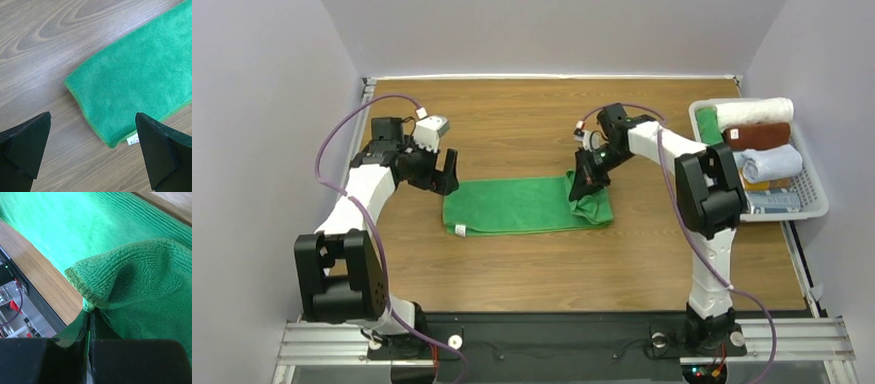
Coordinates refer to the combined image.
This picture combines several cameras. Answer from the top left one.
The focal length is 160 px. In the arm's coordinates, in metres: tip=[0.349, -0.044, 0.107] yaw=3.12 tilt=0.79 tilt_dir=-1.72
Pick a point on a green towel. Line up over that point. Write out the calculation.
Green towel: pixel (158, 67)
Spot straight below the gripper: (87, 102)
Error right in the picture ~ 0.111 m
Error up in the picture ~ 0.052 m
Picture right, in the arm's axes = (cos(yaw), sin(yaw)) = (cos(3.12), sin(3.12)) = (-1.000, 0.022)
Picture up, in the arm's axes = (-sin(yaw), cos(yaw)) = (-0.022, -1.000)
Move = error right * picture right + error up * picture up = 0.111 * (-1.000, 0.022) + 0.052 * (-0.022, -1.000) = (-0.112, -0.050) m
Goal = tip + move = (0.349, -0.044) + (-0.112, -0.050) = (0.237, -0.094) m
Distance to move = sqrt((-0.112)**2 + (-0.050)**2) = 0.123 m
Lined up to begin with (within 0.02 m)? 0.123 >= 0.02, so no
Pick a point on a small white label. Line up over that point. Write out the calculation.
Small white label: pixel (132, 140)
Spot straight below the gripper: (87, 102)
Error right in the picture ~ 0.069 m
Error up in the picture ~ -0.061 m
Picture right, in the arm's axes = (cos(yaw), sin(yaw)) = (cos(3.12), sin(3.12)) = (-1.000, 0.022)
Picture up, in the arm's axes = (-sin(yaw), cos(yaw)) = (-0.022, -1.000)
Move = error right * picture right + error up * picture up = 0.069 * (-1.000, 0.022) + (-0.061) * (-0.022, -1.000) = (-0.068, 0.063) m
Goal = tip + move = (0.349, -0.044) + (-0.068, 0.063) = (0.281, 0.019) m
Distance to move = sqrt((-0.068)**2 + 0.063**2) = 0.093 m
Lined up to begin with (within 0.02 m)? 0.093 >= 0.02, so no
